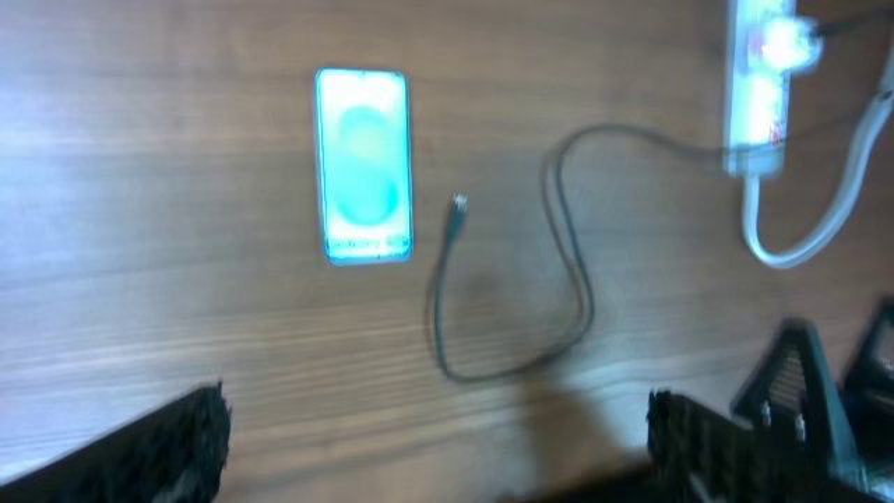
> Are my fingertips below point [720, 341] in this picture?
Yes
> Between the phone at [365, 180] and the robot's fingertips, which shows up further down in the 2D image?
The robot's fingertips
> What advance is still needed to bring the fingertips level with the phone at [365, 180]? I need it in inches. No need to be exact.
Approx. 11 inches
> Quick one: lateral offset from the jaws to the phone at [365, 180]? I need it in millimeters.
67 millimeters to the left
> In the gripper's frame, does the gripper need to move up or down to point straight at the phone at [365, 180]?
Down
